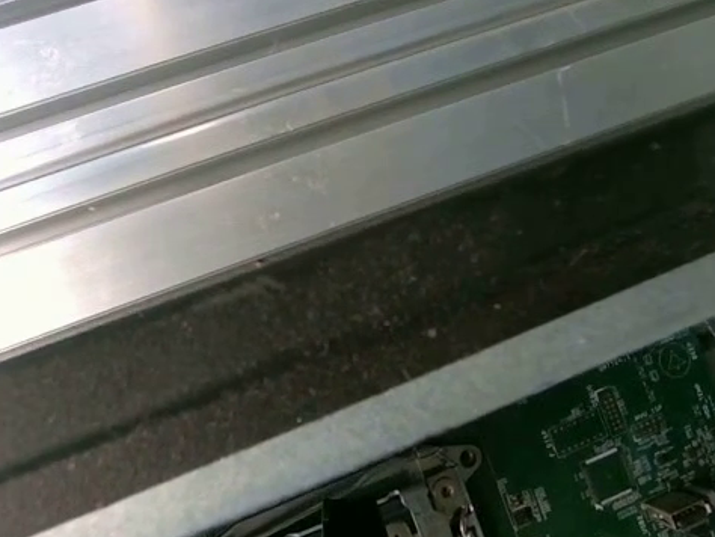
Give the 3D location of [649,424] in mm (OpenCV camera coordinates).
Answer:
(104, 56, 217)

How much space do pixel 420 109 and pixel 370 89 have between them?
0.021m

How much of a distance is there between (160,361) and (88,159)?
19.5cm

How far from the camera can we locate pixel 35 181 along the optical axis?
0.690 feet

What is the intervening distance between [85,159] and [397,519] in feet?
0.551

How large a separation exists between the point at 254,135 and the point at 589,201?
18.9cm

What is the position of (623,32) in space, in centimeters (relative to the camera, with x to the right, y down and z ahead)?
(11.0, -9.8, 25.7)

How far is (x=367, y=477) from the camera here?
0.195 metres

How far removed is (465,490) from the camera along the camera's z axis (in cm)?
19.8

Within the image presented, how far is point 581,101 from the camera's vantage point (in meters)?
0.250

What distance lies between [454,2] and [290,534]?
210mm

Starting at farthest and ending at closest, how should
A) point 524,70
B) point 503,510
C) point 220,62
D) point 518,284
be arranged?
point 524,70 → point 220,62 → point 503,510 → point 518,284

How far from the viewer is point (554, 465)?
21.0cm

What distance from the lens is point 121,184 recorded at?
21.6 cm

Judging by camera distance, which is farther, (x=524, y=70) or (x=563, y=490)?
(x=524, y=70)

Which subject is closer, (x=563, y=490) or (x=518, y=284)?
(x=518, y=284)

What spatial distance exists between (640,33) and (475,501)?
0.201m

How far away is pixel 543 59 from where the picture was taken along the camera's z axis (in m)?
0.249

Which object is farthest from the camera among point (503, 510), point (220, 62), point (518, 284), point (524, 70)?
point (524, 70)

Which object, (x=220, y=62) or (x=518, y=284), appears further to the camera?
(x=220, y=62)

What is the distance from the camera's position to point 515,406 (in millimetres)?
209

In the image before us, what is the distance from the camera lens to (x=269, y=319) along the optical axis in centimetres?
4.7

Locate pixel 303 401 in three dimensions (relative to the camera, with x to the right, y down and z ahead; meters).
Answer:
(-0.004, 0.011, 0.049)
